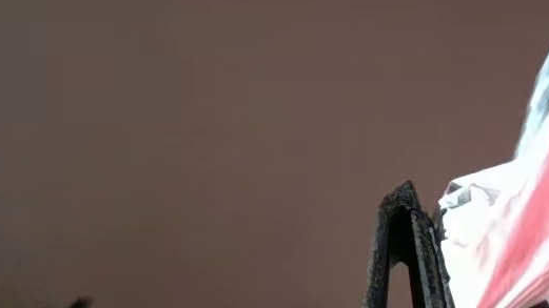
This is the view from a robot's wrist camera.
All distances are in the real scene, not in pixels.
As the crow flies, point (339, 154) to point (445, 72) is 14 cm.
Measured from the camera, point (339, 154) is 76 cm away.
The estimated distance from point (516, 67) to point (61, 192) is 52 cm.
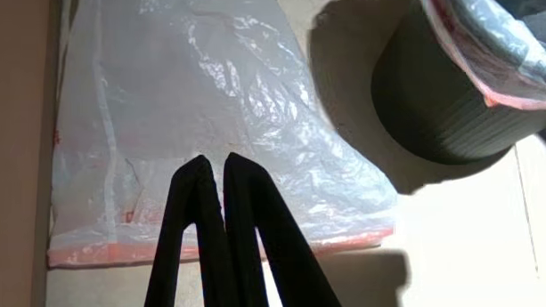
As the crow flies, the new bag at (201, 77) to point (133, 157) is 13 cm.
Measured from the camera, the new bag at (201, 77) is 65 cm away.
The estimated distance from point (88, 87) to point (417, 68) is 37 cm.
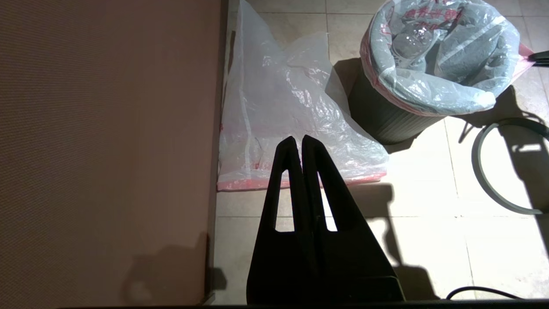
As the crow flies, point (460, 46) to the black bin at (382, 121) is 20 cm.
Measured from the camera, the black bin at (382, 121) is 64 cm away.
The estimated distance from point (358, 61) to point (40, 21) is 81 cm.
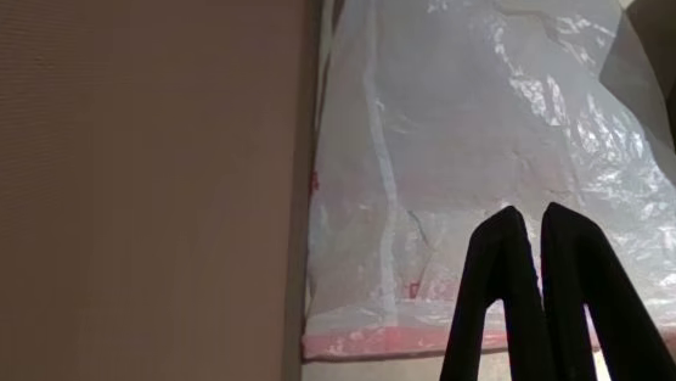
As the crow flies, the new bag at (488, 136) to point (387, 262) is 13 cm.
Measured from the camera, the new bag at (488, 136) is 66 cm away.
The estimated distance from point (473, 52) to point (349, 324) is 24 cm.
